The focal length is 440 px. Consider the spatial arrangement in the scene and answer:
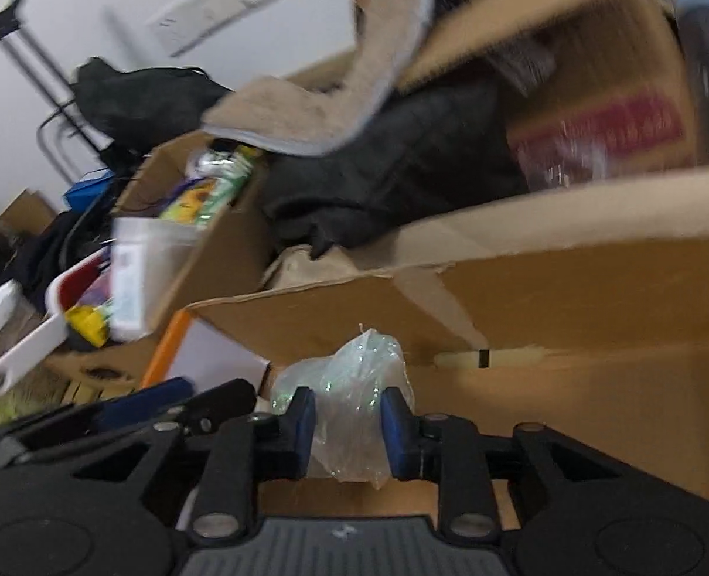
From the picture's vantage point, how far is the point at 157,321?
0.258m

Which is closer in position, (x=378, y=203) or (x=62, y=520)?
(x=62, y=520)

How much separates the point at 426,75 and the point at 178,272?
0.212 metres

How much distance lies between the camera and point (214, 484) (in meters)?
0.066

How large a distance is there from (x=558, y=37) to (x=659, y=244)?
0.223 m

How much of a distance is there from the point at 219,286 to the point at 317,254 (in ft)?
0.287

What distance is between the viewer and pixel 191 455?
0.083 metres

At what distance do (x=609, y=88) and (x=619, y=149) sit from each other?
49mm

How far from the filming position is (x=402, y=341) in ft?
0.751

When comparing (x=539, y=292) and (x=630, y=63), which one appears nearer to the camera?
(x=539, y=292)

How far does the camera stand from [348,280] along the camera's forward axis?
203mm

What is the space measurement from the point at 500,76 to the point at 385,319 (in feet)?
0.762

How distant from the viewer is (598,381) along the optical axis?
181 millimetres

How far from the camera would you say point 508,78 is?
1.011ft

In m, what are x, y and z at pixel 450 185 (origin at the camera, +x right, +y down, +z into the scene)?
(0.056, -0.060, 0.245)

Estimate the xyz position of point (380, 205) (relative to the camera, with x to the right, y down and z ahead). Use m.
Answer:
(0.015, -0.049, 0.256)

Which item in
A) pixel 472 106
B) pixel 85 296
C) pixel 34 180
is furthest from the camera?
pixel 34 180

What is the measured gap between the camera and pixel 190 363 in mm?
254

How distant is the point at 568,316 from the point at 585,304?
0.011 meters

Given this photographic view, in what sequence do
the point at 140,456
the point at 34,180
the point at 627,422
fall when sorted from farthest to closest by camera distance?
the point at 34,180 > the point at 627,422 > the point at 140,456

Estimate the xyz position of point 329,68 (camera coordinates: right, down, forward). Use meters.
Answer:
(-0.041, -0.364, 0.659)

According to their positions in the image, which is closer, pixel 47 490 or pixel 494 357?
pixel 47 490

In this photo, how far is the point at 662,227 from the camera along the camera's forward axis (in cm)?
20.5
